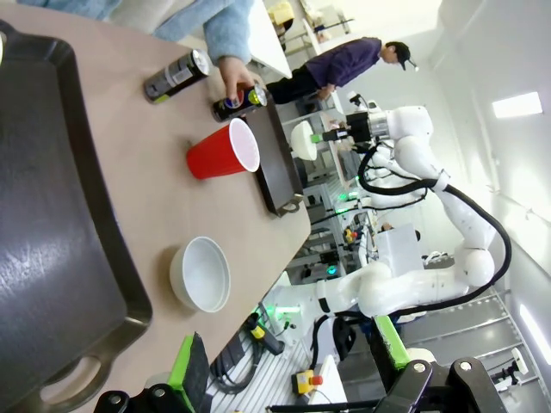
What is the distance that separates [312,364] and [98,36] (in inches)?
49.83

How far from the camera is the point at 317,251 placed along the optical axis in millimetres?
2818

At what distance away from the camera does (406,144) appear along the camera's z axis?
2.476 feet

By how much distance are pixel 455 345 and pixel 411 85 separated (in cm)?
372.2

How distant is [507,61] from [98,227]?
3.50 m

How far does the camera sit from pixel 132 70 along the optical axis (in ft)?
1.38

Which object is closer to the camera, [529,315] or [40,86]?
[40,86]

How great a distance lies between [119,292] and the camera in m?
0.34

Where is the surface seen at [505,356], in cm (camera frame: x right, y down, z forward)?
(294.0, 185.6, 288.4)

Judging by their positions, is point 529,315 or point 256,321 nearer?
point 256,321

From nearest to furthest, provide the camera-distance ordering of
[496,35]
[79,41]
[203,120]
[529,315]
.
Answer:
1. [79,41]
2. [203,120]
3. [496,35]
4. [529,315]

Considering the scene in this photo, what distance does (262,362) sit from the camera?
86.8cm

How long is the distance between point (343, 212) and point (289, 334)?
1435 mm

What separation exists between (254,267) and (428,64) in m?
4.53

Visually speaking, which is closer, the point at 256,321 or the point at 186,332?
the point at 186,332

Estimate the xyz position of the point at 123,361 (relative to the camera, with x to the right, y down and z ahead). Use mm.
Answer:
(-181, 179, 311)

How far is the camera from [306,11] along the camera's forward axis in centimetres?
321.0

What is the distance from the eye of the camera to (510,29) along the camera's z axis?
6.322ft

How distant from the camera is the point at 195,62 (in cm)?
41.6

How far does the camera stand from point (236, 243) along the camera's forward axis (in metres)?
0.61

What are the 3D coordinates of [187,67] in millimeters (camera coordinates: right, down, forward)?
(-132, -215, 421)

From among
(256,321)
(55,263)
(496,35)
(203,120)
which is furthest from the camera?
(496,35)

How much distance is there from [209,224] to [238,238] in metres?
0.10
